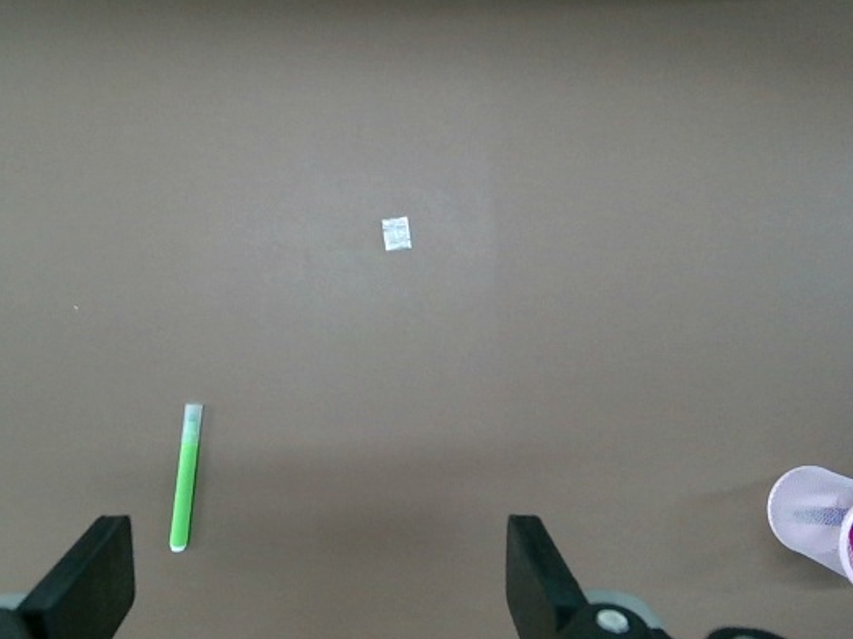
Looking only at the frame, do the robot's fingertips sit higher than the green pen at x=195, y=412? no
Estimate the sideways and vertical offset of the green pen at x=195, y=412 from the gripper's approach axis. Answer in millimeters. left 142, down 86
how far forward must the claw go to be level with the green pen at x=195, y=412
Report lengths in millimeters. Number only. 407
